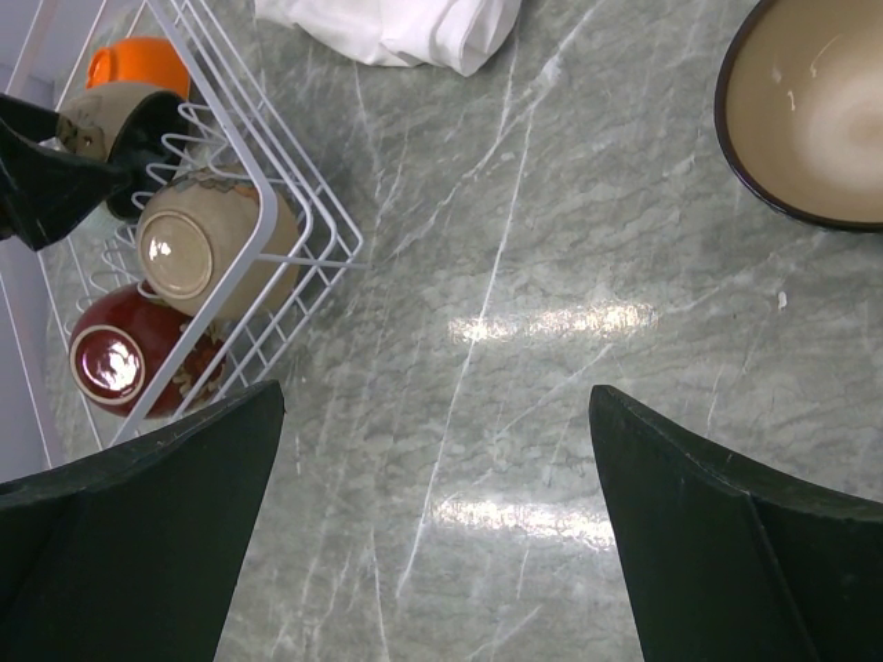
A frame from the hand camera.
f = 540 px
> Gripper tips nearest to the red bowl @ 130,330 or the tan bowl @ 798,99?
the tan bowl
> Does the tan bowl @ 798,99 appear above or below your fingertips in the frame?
above
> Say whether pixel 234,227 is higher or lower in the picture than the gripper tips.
higher
